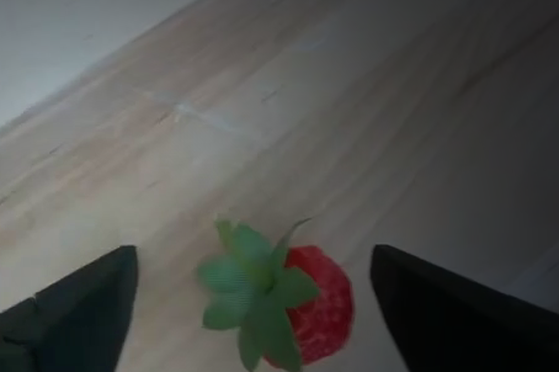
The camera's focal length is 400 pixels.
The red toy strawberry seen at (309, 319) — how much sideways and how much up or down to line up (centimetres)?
Right: 1.2cm; down: 0.8cm.
